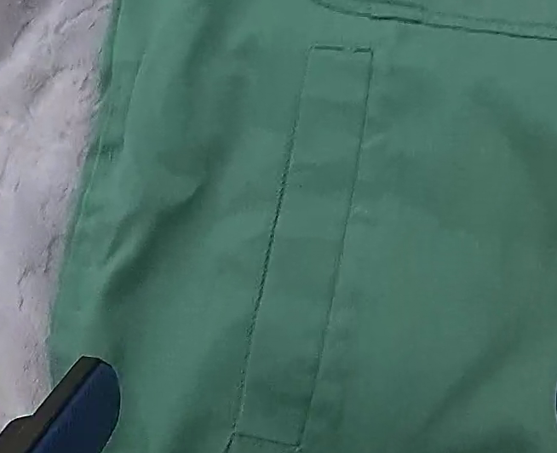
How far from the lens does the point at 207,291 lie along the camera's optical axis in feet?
0.549

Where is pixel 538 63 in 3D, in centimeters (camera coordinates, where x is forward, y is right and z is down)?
(17.1, 9.5, -6.0)

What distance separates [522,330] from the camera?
0.157 meters

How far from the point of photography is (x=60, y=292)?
17.5 centimetres

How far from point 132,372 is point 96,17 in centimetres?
14.2

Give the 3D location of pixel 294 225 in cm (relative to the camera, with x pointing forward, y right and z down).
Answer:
(16.8, 0.5, 0.0)

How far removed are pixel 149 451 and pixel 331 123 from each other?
0.406 feet

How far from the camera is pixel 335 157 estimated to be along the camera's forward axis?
0.170 m

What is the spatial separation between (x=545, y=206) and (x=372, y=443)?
97mm

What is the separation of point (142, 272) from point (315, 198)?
62mm

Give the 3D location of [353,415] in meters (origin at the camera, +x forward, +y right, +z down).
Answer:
(0.157, 0.022, 0.059)

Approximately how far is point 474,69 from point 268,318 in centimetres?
11.2

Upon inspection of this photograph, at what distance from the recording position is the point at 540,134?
0.541 feet

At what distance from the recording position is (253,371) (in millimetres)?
161

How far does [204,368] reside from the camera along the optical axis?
162 mm

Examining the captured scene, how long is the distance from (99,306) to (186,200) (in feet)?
0.151

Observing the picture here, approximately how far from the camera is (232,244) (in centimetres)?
16.9

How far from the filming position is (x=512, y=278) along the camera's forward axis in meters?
0.159
